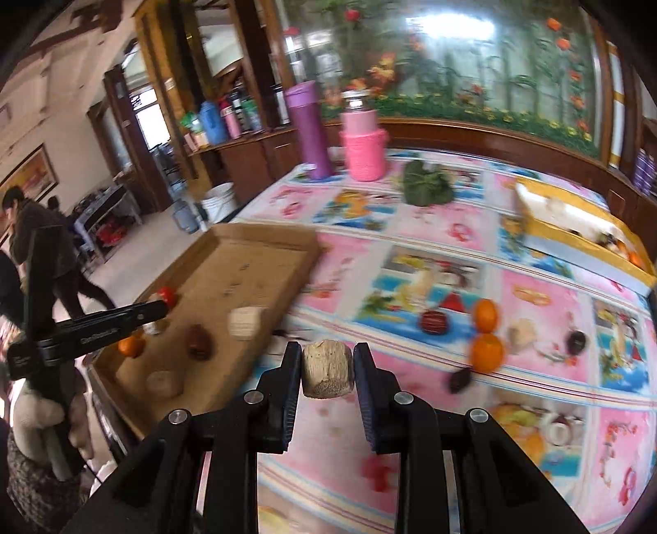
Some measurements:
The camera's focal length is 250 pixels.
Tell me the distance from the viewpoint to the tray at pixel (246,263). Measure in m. It's about 0.346 m away.
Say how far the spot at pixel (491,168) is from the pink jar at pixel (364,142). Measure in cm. It comes to 28.7 cm.
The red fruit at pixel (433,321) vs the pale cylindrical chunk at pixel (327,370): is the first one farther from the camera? yes
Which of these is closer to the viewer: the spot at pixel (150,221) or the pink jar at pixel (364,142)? Closer: the pink jar at pixel (364,142)
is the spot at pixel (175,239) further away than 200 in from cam no
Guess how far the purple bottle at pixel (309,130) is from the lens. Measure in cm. It's roughly 45.1 cm from the lens.
